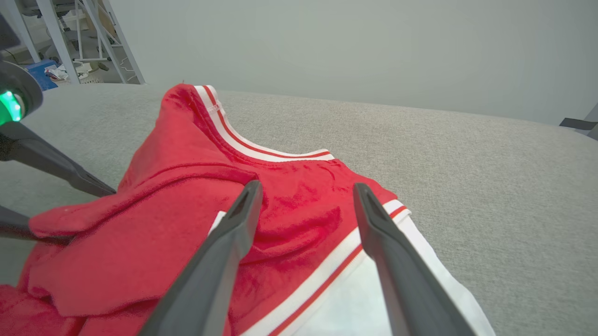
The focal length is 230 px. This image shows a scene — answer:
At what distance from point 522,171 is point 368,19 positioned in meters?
0.379

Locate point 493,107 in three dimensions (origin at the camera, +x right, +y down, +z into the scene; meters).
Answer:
(0.416, -0.127, 0.477)

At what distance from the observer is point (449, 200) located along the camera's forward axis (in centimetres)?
19.7

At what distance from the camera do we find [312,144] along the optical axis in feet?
0.855

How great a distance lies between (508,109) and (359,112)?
15.04 inches

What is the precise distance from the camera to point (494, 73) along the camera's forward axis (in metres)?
0.438

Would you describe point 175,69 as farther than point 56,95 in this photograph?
Yes

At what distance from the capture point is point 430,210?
0.620 ft

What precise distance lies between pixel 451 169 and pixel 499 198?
46mm

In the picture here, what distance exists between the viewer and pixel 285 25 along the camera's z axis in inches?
19.79

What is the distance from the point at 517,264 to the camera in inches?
6.05

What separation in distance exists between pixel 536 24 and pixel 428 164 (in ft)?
1.291

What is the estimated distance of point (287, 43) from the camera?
52.6 centimetres

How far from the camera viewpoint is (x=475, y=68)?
1.452ft

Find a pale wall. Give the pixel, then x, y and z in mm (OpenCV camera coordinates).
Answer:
(327,41), at (65, -273, 498)

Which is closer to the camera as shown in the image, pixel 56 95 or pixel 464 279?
pixel 464 279

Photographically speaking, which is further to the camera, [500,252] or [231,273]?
[500,252]

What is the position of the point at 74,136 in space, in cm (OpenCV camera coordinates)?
(-29.2, -4.0, 29.0)
